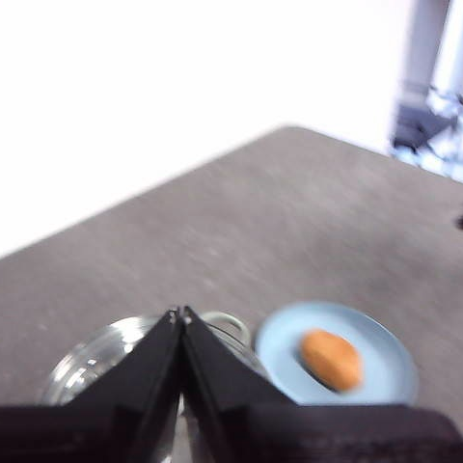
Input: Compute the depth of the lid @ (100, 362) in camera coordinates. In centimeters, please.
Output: The camera is separated from the lid @ (100, 362) by 48.3 cm.
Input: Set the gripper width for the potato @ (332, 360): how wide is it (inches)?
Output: For the potato @ (332, 360), the width is 2.5 in.
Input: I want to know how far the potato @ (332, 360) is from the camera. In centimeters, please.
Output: The potato @ (332, 360) sits 55.5 cm from the camera.
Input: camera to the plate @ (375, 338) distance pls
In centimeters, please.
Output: Seen from the camera, the plate @ (375, 338) lies at a depth of 61.8 cm.
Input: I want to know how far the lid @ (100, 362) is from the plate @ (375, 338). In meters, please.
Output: The lid @ (100, 362) and the plate @ (375, 338) are 0.386 m apart.
